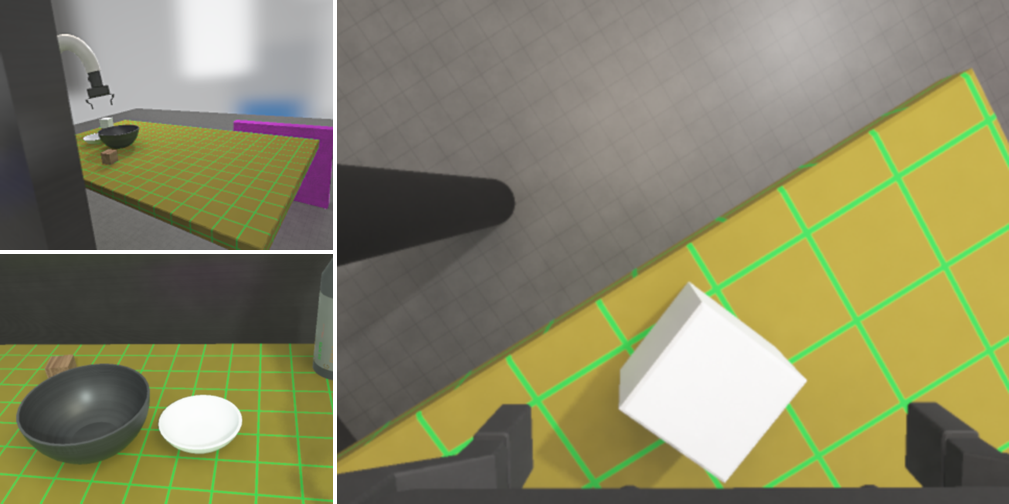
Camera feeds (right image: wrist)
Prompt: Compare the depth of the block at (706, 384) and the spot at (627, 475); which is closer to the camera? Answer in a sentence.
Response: Comparing how far the block at (706, 384) and the spot at (627, 475) are from the camera, the nearer is the block at (706, 384).

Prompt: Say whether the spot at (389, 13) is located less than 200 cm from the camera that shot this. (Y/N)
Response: Y.

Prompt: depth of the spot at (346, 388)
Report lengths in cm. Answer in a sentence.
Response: From where the picture was taken, the spot at (346, 388) is about 111.3 cm away.

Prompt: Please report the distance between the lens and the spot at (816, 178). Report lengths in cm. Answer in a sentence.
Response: The camera sees the spot at (816, 178) at a depth of 24.8 cm.

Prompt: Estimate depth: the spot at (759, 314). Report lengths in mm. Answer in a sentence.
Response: In camera coordinates, the spot at (759, 314) has a depth of 252 mm.

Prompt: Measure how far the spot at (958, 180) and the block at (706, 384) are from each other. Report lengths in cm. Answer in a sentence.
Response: The straight-line distance between the spot at (958, 180) and the block at (706, 384) is 14.7 cm.

